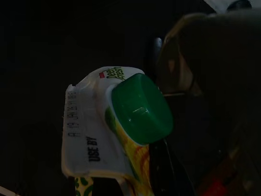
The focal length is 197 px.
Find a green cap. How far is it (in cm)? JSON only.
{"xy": [142, 109], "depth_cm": 6.5}
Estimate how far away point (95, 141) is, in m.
0.06
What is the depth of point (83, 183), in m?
0.07
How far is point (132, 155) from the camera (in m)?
0.07
